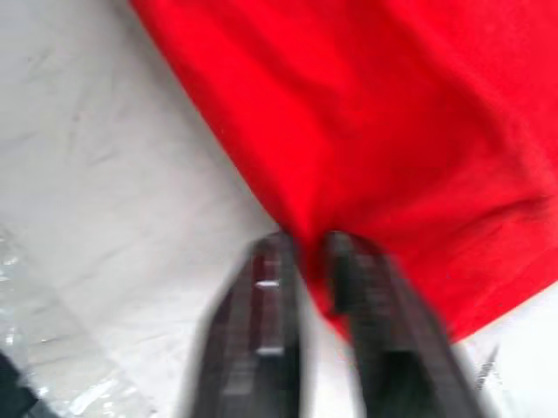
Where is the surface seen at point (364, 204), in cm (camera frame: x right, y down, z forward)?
(2.3, -0.1, 9.2)

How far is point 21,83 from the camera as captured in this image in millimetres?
91

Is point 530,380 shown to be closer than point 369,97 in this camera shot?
No

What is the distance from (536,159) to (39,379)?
15.7cm

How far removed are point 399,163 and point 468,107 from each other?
0.070 ft

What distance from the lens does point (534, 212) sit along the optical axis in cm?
9.4

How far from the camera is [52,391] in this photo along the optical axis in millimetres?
104

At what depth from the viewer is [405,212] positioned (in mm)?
91

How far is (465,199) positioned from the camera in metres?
0.09

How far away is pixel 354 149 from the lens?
0.09 metres

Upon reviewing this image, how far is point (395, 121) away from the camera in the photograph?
0.09 meters

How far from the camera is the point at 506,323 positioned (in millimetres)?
117

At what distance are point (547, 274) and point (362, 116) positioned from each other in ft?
0.25

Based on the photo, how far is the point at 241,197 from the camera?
99 mm

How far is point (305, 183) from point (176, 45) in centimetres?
4.6

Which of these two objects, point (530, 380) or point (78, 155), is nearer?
point (78, 155)

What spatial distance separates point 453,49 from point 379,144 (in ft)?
0.09

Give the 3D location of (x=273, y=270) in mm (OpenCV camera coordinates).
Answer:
(-1, 14, 73)

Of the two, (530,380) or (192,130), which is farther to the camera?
(530,380)

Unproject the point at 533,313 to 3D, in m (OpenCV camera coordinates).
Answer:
(0.089, 0.037, 0.117)

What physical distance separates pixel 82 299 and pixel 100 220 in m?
0.03
